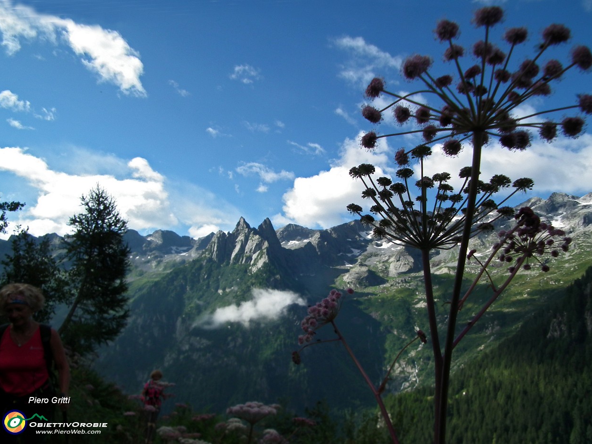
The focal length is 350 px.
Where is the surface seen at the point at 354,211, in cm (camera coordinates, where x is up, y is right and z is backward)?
(20, 107, -636)

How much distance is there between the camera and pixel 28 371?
5279 millimetres

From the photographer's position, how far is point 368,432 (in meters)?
10.8

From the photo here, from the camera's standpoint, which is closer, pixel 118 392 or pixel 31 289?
pixel 31 289

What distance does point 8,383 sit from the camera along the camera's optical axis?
5.23 m

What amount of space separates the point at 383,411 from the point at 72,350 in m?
28.4

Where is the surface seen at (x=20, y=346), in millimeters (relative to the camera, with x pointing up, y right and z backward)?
(-1873, -4145, -5271)

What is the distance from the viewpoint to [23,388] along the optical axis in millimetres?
5232

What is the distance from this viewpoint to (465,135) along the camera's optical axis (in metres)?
4.44

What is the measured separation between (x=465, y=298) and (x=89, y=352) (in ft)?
107

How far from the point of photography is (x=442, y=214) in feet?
18.4

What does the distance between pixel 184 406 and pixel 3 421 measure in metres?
10.0

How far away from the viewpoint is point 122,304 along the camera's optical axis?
99.3 feet

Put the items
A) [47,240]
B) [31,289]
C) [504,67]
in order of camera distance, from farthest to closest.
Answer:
[47,240]
[31,289]
[504,67]

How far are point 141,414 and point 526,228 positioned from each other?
14.6 meters

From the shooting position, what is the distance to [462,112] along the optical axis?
12.8 ft

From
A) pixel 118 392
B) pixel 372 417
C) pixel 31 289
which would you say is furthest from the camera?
pixel 118 392

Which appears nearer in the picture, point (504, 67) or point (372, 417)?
point (504, 67)

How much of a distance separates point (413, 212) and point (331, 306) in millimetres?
2110

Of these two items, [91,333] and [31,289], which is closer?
[31,289]

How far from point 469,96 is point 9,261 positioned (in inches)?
1377

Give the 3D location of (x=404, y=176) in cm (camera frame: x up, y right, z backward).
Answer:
(77, 184, -596)

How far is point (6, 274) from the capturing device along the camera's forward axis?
2796 centimetres
